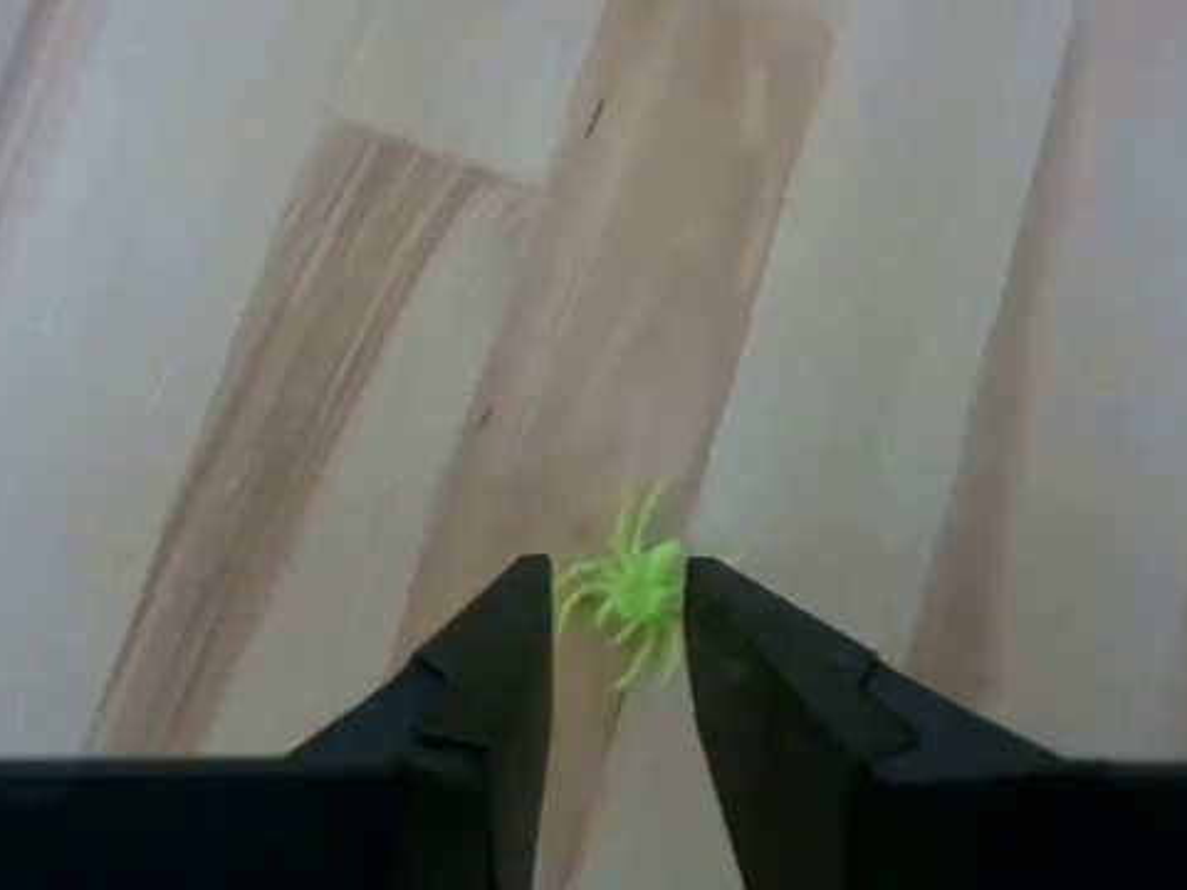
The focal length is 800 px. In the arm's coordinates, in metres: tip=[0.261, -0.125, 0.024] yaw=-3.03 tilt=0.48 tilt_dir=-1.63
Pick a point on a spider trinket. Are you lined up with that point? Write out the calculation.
Spider trinket: at (626, 601)
Going straight down, the gripper lands at: (591, 584)
Offset right in the image: about 0.007 m
Offset up in the image: about -0.003 m
Image right, in the arm's axes = (cos(yaw), sin(yaw)) = (cos(-3.03), sin(-3.03)) = (-0.994, -0.111)
Image up, in the arm's axes = (-sin(yaw), cos(yaw)) = (0.111, -0.994)
Move = offset right * image right + offset up * image up = 0.007 * (-0.994, -0.111) + (-0.003) * (0.111, -0.994) = (-0.007, 0.002) m
Goal = tip + move = (0.261, -0.125) + (-0.007, 0.002) = (0.254, -0.123) m
Length of the move = sqrt((-0.007)^2 + 0.002^2) = 0.007 m
Lined up (within 0.02 m)? 0.007 < 0.02, so yes
